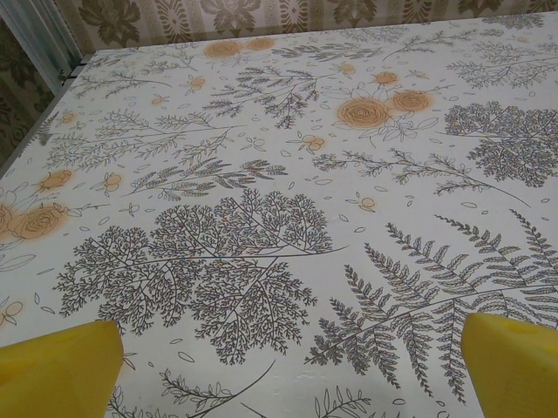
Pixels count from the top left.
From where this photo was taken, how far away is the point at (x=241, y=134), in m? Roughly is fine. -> 0.26 m
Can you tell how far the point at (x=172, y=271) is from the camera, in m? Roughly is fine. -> 0.19 m
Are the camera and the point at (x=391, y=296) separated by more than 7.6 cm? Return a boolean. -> True
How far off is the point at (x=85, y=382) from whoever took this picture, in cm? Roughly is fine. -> 8 cm
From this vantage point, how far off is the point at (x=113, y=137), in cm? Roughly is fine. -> 27 cm
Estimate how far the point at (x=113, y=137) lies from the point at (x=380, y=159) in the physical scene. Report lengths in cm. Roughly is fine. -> 21 cm
